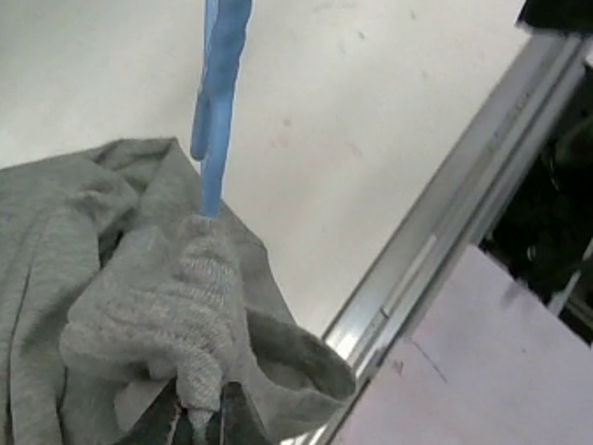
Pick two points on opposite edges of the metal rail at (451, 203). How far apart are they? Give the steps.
Real size: about 5.5 cm
Endpoints: (426, 186), (488, 229)
Size in pixels = sqrt((488 - 426)^2 + (229 - 186)^2) = 75 px
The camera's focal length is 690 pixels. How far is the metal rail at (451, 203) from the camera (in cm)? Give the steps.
Distance = focal length * real size / size in pixels = 690 * 5.5 / 75 = 50.6 cm
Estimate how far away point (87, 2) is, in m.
0.467
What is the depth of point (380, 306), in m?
0.470
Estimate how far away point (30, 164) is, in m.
0.420
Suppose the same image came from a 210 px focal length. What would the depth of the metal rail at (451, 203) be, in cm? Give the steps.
Distance = focal length * real size / size in pixels = 210 * 5.5 / 75 = 15.4 cm
